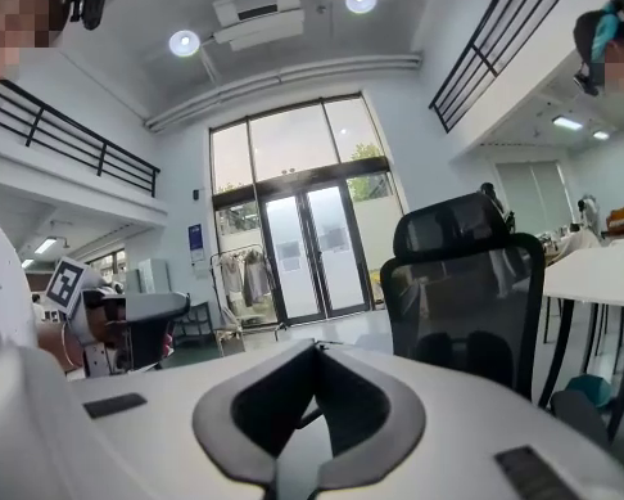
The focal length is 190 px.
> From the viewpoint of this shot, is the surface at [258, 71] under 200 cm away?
Nope
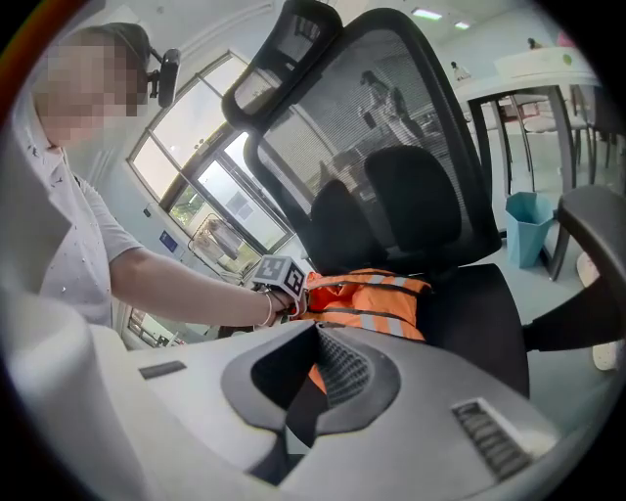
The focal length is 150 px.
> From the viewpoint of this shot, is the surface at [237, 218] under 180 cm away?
Nope
